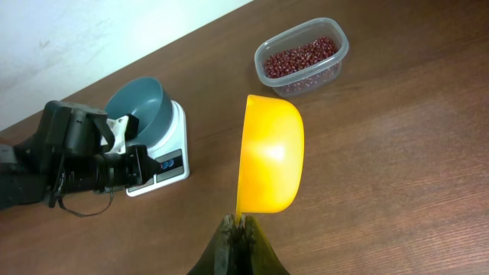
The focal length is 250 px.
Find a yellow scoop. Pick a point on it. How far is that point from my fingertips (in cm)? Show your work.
Where the fingertips would meet: pixel (241, 228), depth: about 9.5 cm
Yellow scoop: pixel (272, 142), depth: about 9.5 cm
Forward = object depth - fingertip depth = 9.5 - 9.5 = 0.0 cm
Right of the fingertips: about 1.2 cm
Down from the fingertips: about -3.3 cm
Total distance = sqrt(forward^2 + right^2 + down^2) = sqrt(0.0^2 + 1.2^2 + (-3.3)^2) = 3.5 cm
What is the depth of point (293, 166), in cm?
9.6
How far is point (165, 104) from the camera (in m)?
0.50
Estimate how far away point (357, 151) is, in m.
0.39
